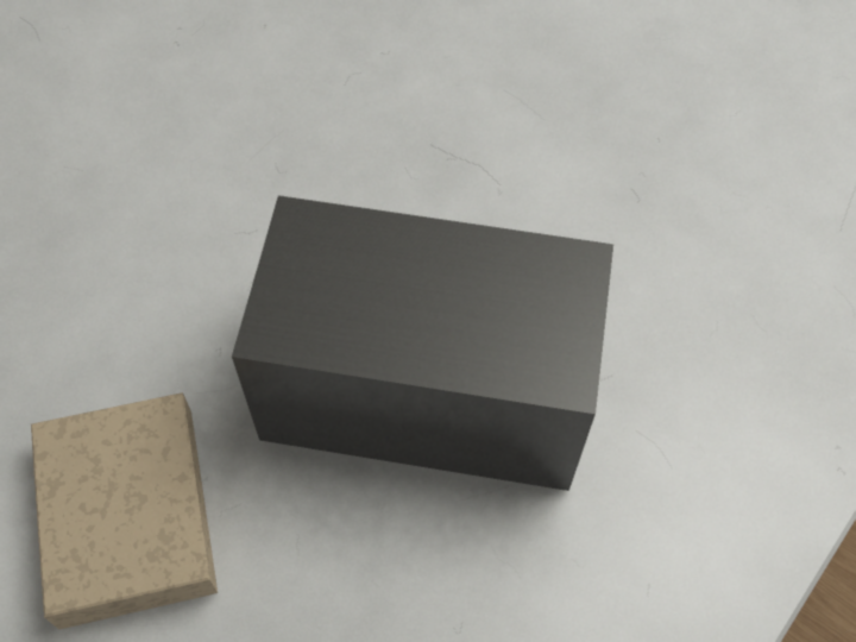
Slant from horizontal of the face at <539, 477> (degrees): 90°
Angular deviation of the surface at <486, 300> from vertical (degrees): 90°
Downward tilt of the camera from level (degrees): 61°
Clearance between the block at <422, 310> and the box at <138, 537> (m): 0.025 meters
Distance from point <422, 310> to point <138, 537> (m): 0.137 meters
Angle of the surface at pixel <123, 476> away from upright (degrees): 90°
